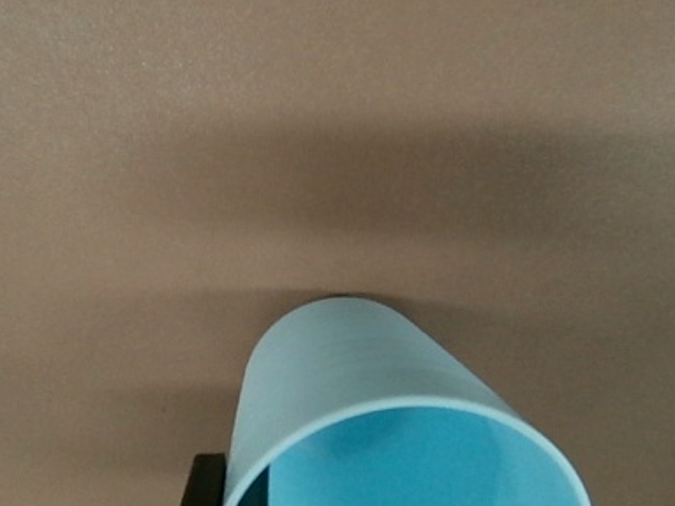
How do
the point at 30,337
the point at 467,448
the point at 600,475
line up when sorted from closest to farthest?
the point at 467,448 → the point at 30,337 → the point at 600,475

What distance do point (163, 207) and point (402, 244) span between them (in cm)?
7.2

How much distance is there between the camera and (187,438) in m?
0.21

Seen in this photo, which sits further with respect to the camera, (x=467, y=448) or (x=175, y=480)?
(x=175, y=480)

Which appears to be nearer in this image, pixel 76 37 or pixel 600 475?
pixel 76 37

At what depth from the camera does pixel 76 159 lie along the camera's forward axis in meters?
0.19

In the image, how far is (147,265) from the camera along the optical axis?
20.1 centimetres

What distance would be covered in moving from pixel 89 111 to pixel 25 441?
106 mm

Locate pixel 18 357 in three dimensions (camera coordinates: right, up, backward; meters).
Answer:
(-0.099, -0.032, -0.203)

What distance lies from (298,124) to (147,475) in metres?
0.12

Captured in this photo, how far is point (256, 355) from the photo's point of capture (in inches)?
7.85

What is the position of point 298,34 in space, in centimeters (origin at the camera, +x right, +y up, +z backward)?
(-1.1, 6.2, -19.3)

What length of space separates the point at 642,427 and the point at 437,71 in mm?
127

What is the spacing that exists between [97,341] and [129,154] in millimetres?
58

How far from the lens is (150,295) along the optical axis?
203 millimetres

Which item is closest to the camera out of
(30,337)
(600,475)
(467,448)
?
(467,448)

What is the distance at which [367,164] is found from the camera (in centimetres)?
20.1

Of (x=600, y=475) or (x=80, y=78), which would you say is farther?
(x=600, y=475)

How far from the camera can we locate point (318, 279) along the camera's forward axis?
0.21 metres

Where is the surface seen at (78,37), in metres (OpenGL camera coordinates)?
(-0.074, 0.061, -0.188)

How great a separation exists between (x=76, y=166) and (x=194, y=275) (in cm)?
4.7

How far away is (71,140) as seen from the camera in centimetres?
19.3

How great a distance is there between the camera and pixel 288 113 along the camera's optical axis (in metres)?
0.20
